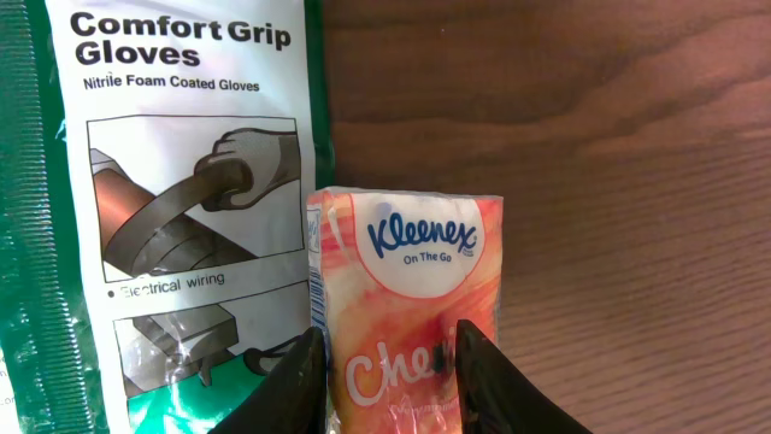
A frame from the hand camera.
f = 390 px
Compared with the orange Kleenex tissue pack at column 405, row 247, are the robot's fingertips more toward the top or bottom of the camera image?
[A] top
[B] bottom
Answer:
B
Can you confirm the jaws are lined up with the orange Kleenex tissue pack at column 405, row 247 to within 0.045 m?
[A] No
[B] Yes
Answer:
B
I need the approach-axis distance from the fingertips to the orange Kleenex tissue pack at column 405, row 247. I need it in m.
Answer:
0.006 m
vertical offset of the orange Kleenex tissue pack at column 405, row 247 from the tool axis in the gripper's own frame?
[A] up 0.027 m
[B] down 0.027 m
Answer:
A
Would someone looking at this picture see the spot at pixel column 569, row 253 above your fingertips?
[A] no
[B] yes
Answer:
B
